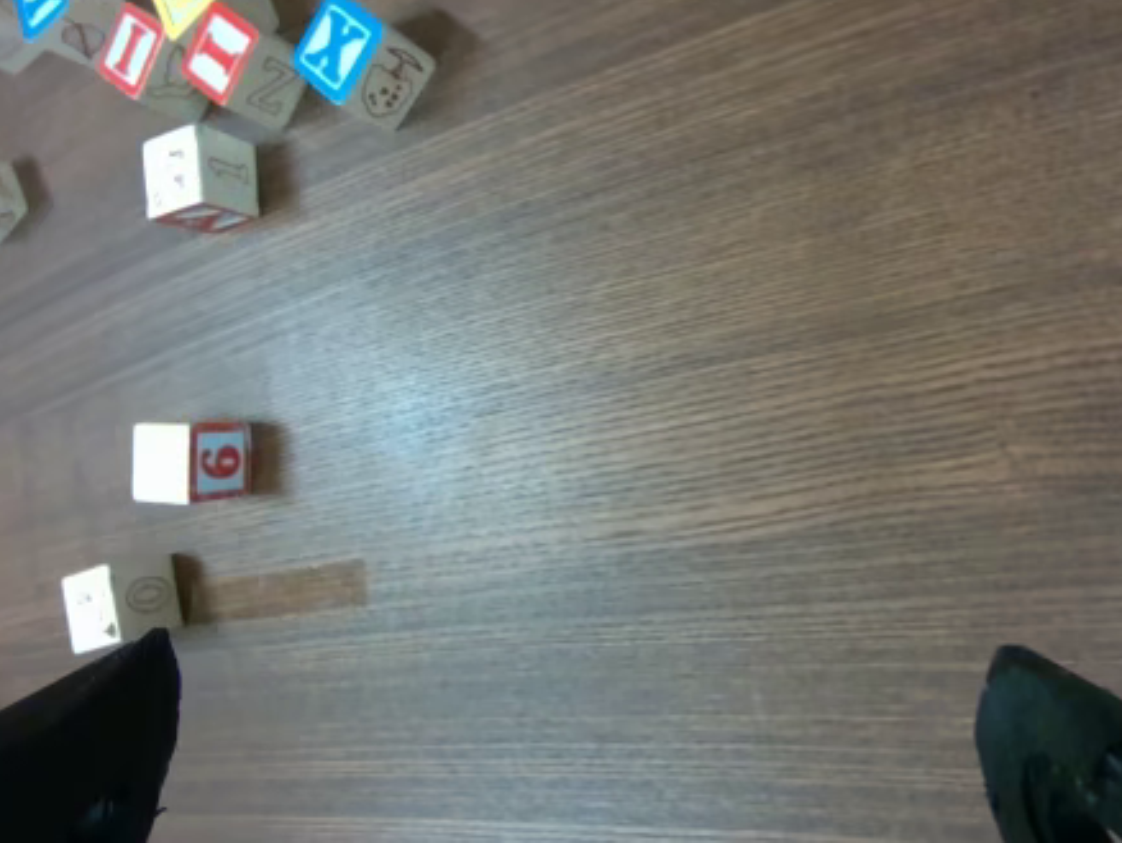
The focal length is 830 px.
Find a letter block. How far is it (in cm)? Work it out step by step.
Location: (190, 457)
Edges: (134, 462), (249, 462)
Apparent size = 249 - 134 = 115 px
True size ~ 4.1 cm
Distance from the camera = focal length * true size / apparent size = 830 * 4.1 / 115 = 29.6 cm
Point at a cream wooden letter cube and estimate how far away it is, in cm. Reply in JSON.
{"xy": [121, 603], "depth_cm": 31.5}
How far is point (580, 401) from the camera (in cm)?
26.6
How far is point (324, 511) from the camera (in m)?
0.308
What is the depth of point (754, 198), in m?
0.244
